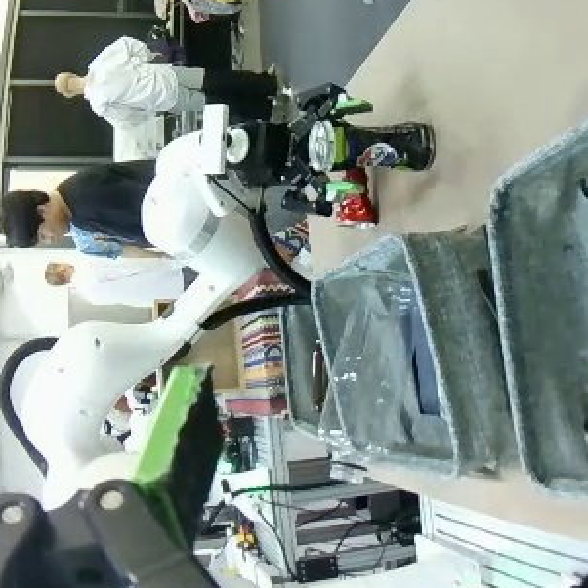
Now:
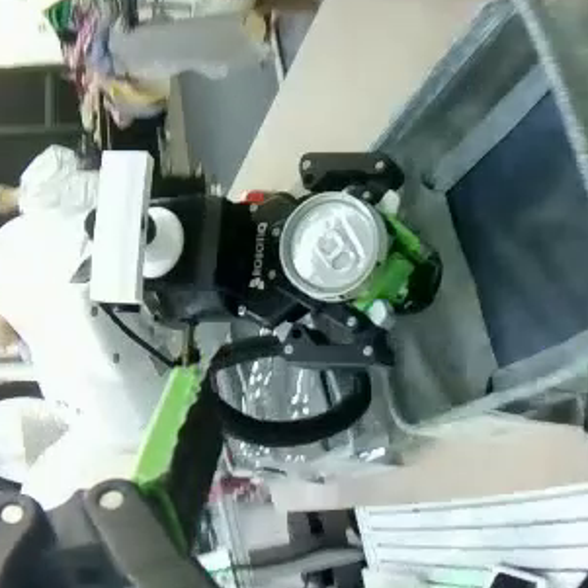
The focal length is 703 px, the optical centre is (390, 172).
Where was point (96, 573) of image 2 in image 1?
on the gripper
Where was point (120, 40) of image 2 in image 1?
out of view
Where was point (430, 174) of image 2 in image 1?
out of view
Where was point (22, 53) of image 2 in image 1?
out of view
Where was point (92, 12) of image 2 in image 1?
out of view
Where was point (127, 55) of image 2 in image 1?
out of view
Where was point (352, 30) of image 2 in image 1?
out of view
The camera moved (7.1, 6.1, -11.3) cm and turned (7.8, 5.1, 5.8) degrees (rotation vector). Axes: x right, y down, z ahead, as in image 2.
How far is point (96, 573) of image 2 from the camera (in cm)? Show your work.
Match in image 1: it moves with the camera, so can't triangulate
Estimated depth ~ 8.8 cm
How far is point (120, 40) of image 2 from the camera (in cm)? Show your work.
Match in image 1: out of view, so can't triangulate
Estimated depth ~ 263.1 cm
